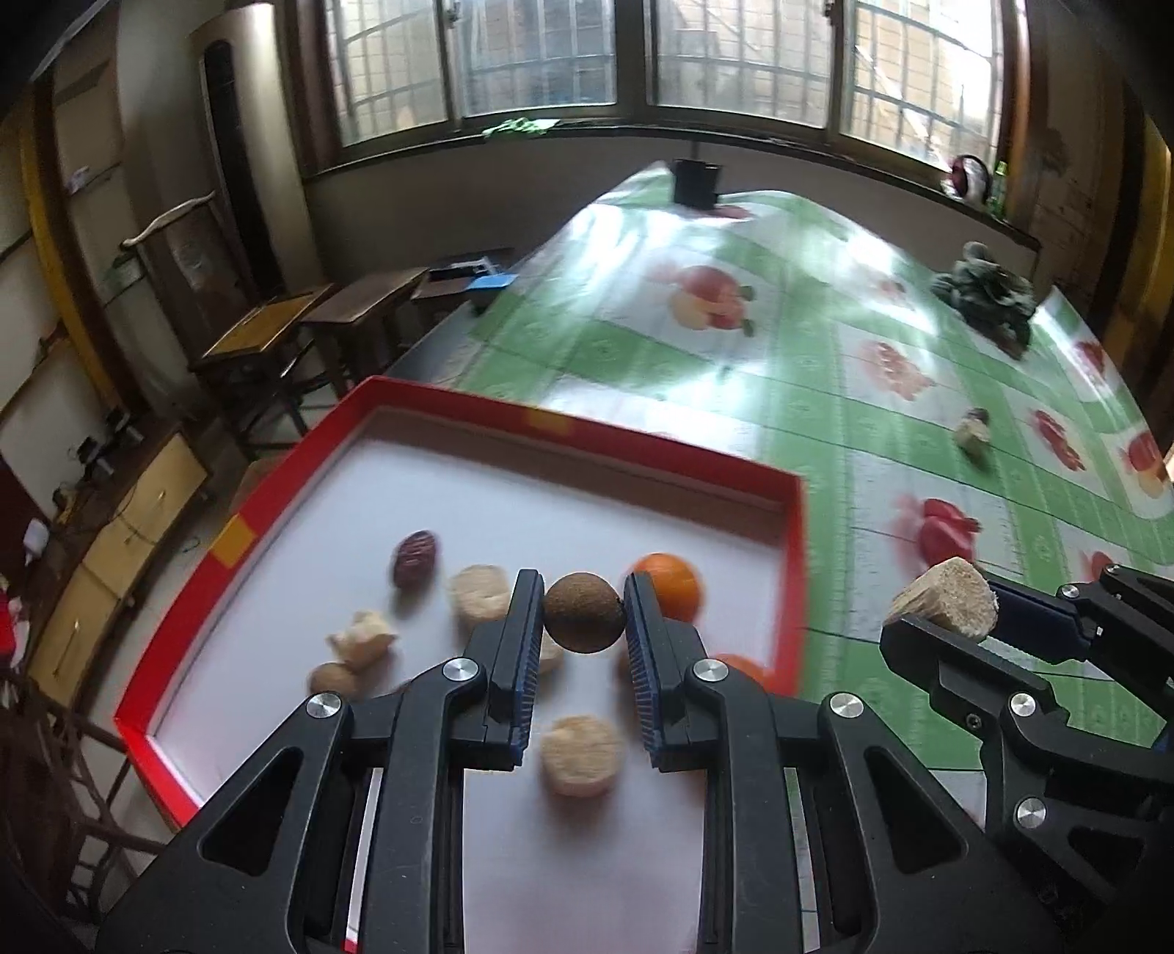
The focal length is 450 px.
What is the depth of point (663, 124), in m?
1.067
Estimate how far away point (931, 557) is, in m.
0.198
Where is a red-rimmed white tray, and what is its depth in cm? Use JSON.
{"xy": [511, 485], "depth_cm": 23.5}
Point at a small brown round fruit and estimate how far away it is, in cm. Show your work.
Position in the image: (580, 607)
Edge pixels: (562, 578), (603, 649)
Apparent size = sqrt((603 - 562)^2 + (649 - 578)^2) = 82 px
True size: about 2.1 cm
Distance = focal length * true size / apparent size = 450 * 2.1 / 82 = 11.5 cm
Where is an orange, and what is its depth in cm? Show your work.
Position in the image: (674, 581)
Edge pixels: (651, 554), (696, 616)
Apparent size = sqrt((696 - 651)^2 + (616 - 554)^2) = 77 px
True size: about 3.0 cm
Distance = focal length * true size / apparent size = 450 * 3.0 / 77 = 17.5 cm
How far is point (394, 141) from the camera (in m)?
1.287
